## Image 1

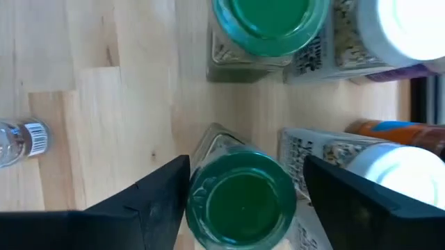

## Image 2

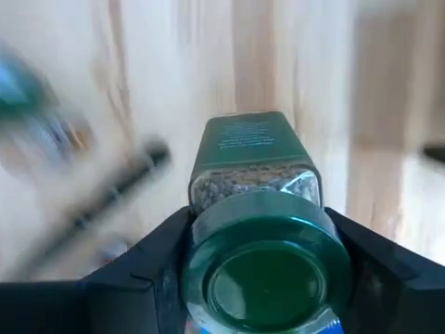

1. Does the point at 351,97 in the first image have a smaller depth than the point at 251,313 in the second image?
No.
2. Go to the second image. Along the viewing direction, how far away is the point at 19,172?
Approx. 10.2 inches.
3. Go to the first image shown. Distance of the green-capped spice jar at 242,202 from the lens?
Approx. 3.3 inches.
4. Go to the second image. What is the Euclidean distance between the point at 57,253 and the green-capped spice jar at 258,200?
Approx. 10.4 inches.
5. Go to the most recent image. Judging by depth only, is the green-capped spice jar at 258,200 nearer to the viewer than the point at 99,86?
Yes.
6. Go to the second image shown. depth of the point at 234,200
Approx. 3.0 inches.
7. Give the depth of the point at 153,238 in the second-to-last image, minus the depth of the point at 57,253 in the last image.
-8.1 inches.
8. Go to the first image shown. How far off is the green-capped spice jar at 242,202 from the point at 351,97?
Approx. 6.6 inches.
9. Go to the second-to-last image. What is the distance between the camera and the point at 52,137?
Approx. 8.6 inches.
